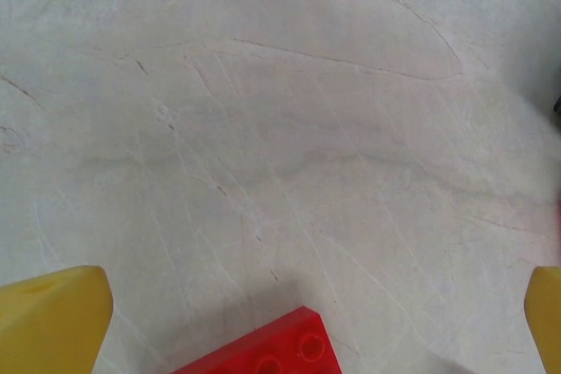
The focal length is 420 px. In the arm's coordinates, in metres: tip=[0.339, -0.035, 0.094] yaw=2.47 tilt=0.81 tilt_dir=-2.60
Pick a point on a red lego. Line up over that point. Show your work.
Red lego: pixel (286, 353)
Spot straight below the gripper: (250, 277)
Offset right in the image ≈ 0.009 m
Offset up in the image ≈ -0.023 m
Image right, in the arm's axes = (cos(yaw), sin(yaw)) = (cos(2.47), sin(2.47)) = (-0.783, 0.622)
Image up, in the arm's axes = (-sin(yaw), cos(yaw)) = (-0.622, -0.783)
Move = offset right × image right + offset up × image up = 0.009 × (-0.783, 0.622) + (-0.023) × (-0.622, -0.783) = (0.007, 0.024) m
Goal = tip + move = (0.339, -0.035) + (0.007, 0.024) = (0.346, -0.011) m
Length of the move = √(0.007² + 0.024²) = 0.025 m
Lined up before moving (within 0.02 m)? 0.025 ≥ 0.02, so no
